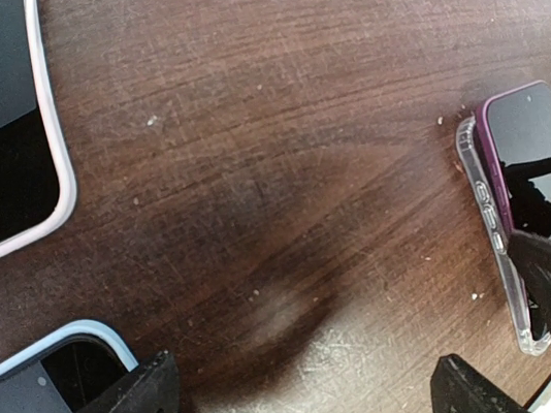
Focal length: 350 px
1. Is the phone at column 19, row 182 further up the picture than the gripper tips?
Yes.
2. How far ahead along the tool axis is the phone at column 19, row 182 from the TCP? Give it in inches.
It's 0.6in.
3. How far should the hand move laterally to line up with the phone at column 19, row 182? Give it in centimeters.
I'd say 9.0cm to the left.
